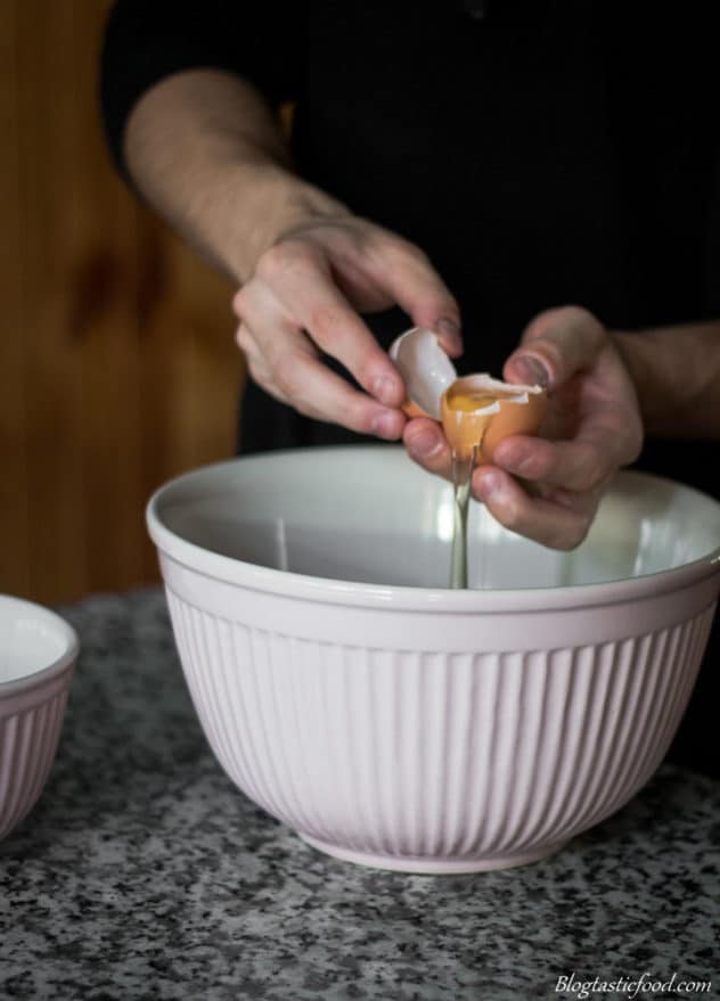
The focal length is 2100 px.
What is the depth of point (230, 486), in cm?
93.0
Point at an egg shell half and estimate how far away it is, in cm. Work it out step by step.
Pixel: (491, 416)
Edges: (443, 427), (546, 401)
Size in pixels = sqrt((546 - 443)^2 + (427 - 401)^2) = 106 px
Physical size: about 4.3 cm
Distance = focal length * physical size / size in pixels = 2100 * 4.3 / 106 = 85.2 cm
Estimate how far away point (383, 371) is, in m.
0.850
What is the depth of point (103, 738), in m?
0.929
